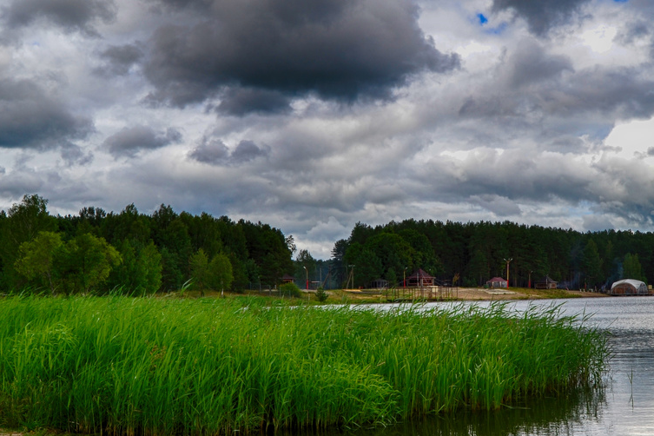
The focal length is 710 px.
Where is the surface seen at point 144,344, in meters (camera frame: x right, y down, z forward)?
(-3.45, 2.44, 13.97)

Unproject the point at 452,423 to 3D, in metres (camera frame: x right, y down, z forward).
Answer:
(2.72, 4.46, 15.11)

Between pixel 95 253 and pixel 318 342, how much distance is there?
69504mm

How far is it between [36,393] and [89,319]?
2.04 metres

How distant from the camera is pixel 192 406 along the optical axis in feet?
43.3

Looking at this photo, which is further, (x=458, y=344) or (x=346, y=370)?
(x=458, y=344)

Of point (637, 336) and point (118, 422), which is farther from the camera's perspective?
point (637, 336)

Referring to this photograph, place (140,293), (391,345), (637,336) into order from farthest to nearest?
(637,336), (140,293), (391,345)

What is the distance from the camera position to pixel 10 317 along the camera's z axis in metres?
16.2

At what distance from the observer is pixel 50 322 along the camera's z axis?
1546 cm

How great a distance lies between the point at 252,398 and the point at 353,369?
2242 millimetres

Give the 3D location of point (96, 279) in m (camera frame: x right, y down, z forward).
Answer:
(-24.90, 6.80, 80.34)

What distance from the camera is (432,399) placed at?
1606cm

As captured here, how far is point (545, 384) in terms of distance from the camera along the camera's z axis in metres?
19.1

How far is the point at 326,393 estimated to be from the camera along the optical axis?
14.0 m

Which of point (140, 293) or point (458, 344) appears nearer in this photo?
point (458, 344)

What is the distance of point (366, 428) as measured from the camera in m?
14.3

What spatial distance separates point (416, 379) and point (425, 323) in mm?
3816

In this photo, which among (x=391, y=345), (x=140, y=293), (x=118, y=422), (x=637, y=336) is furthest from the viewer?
(x=637, y=336)

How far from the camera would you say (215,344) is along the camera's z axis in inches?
569

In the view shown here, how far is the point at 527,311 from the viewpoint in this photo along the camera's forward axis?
23268 millimetres

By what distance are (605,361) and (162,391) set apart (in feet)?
60.1

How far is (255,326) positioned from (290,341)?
3.98 feet
